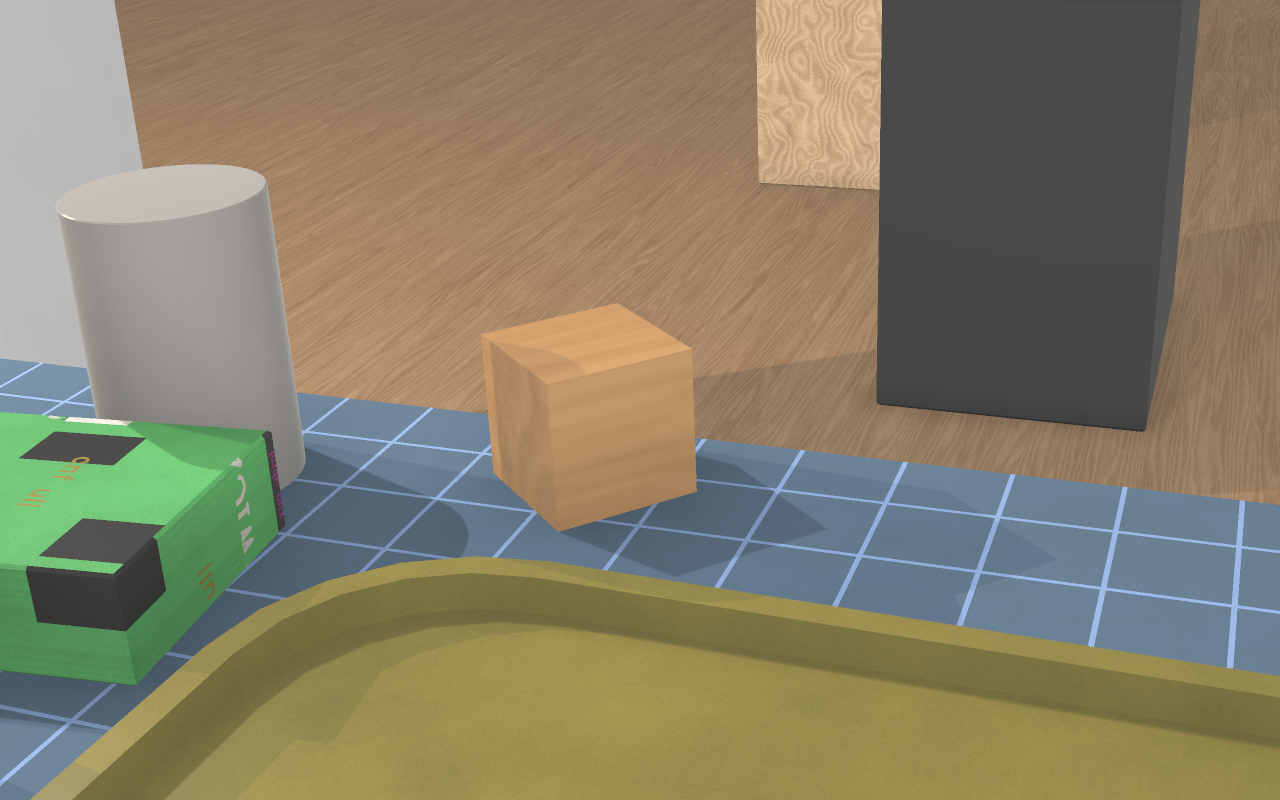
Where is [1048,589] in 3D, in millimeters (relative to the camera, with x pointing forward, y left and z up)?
(367, -91, -42)

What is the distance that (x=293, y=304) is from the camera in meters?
2.389

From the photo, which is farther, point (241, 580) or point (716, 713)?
point (241, 580)

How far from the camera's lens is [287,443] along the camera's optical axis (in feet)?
1.410

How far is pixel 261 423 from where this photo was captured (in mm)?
419

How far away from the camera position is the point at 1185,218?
2.569 metres

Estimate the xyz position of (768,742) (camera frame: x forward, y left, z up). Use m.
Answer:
(0.314, -0.025, -0.065)

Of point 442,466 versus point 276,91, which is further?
point 276,91

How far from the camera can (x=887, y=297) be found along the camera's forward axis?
190.9 cm

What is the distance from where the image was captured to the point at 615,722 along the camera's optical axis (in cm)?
32.2

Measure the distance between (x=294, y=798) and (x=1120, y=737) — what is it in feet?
0.510

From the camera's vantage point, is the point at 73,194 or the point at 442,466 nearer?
the point at 73,194

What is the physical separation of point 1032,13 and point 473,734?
5.080ft

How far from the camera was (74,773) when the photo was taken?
0.300 meters

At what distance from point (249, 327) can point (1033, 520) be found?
0.651 ft

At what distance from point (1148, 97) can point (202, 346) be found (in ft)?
4.905

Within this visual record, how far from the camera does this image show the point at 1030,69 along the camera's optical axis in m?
1.750
